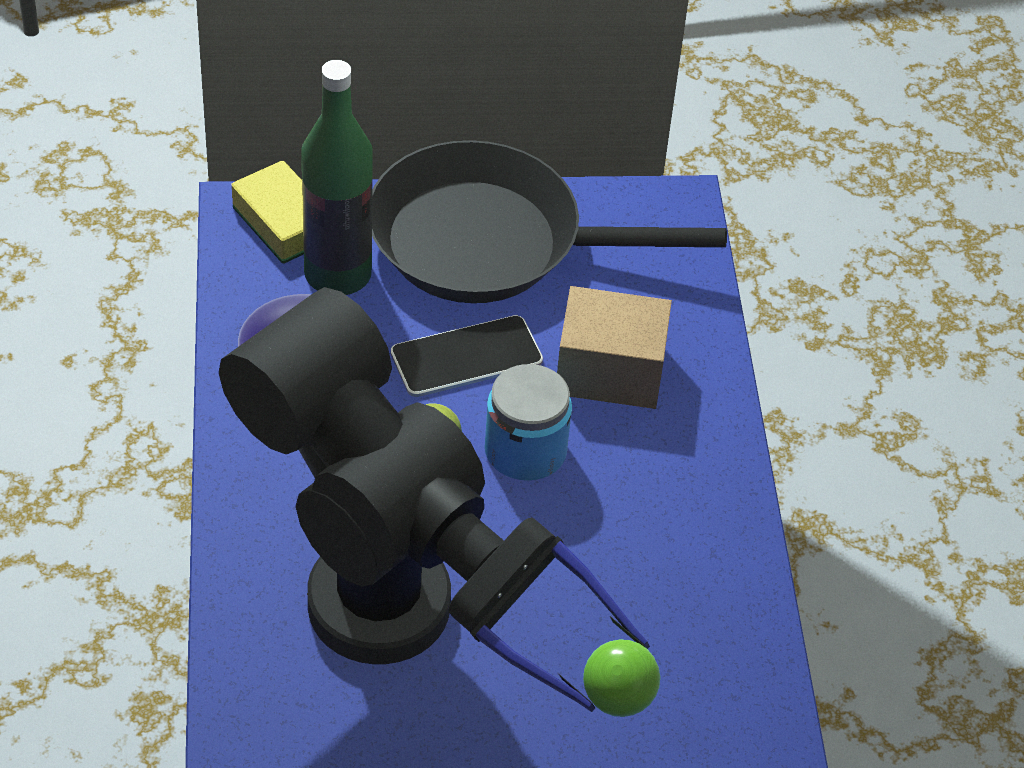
distance camera the bottle at (337, 191)
Measure in feet. Return JSON.
Answer:
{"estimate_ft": 7.9}
distance camera the pan at (491, 221)
Measure in feet. Return JSON.
Answer:
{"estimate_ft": 8.6}
distance camera the sponge at (273, 209)
Measure in feet. Return JSON.
Answer:
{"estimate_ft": 8.4}
distance camera the box at (614, 346)
Measure in feet. Return JSON.
Answer:
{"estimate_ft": 7.8}
